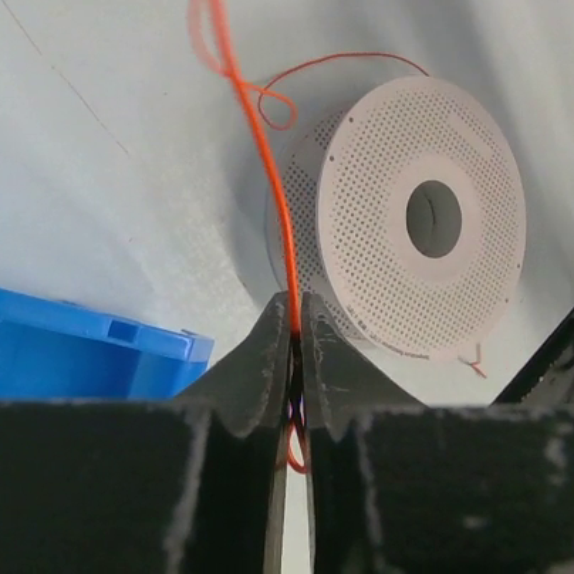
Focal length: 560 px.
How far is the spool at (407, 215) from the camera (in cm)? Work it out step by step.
Actual span ≈ 18.8 cm
Edges: (385, 85), (433, 358)
Apparent span = √((433 − 385)² + (358 − 85)²) = 277 px
Depth = focal length × actual span / apparent span = 560 × 18.8 / 277 = 38.0 cm
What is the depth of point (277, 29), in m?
0.401
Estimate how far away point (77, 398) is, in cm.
31.9
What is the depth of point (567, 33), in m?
0.596
